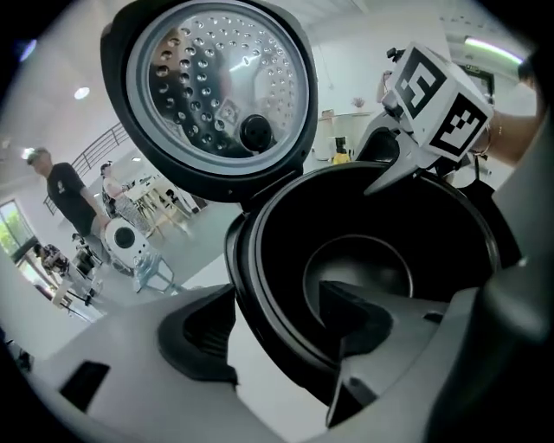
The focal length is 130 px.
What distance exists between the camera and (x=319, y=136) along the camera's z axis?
1.937 meters

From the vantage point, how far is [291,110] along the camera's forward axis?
0.161m

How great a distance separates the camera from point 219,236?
140.2cm

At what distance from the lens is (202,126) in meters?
0.104

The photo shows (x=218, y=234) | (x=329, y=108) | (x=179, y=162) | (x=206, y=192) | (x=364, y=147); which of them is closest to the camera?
(x=179, y=162)

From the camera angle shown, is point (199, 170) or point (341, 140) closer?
point (199, 170)

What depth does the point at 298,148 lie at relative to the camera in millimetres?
189

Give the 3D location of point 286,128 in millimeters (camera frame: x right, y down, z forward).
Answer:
(13, -136, 171)

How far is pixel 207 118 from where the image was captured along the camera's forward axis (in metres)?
0.103

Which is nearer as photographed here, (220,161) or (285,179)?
(220,161)

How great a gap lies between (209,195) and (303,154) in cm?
16.1

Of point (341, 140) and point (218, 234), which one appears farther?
point (218, 234)

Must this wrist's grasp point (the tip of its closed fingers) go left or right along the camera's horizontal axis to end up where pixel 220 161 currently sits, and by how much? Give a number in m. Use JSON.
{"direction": "left", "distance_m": 0.071}

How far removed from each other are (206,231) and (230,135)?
5.411 ft

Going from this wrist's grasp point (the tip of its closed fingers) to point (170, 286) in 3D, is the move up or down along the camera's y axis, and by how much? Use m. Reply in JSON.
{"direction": "down", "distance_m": 0.082}

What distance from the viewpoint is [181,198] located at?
5.780 ft

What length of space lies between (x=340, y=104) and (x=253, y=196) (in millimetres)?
2623

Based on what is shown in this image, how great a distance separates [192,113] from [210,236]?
5.076ft

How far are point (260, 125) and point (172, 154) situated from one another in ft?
0.357

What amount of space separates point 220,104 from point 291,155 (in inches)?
4.66

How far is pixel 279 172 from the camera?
184mm

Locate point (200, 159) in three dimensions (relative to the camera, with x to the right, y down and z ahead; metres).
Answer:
(-0.077, -0.060, 0.112)

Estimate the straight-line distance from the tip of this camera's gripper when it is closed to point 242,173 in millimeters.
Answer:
126

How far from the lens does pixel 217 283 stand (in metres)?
0.308

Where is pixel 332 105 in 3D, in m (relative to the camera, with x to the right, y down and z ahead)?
(0.954, -1.990, 1.746)

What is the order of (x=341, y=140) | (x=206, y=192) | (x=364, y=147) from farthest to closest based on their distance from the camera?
(x=341, y=140), (x=364, y=147), (x=206, y=192)

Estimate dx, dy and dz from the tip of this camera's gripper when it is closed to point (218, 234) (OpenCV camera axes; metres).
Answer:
(-0.698, 0.111, 1.326)
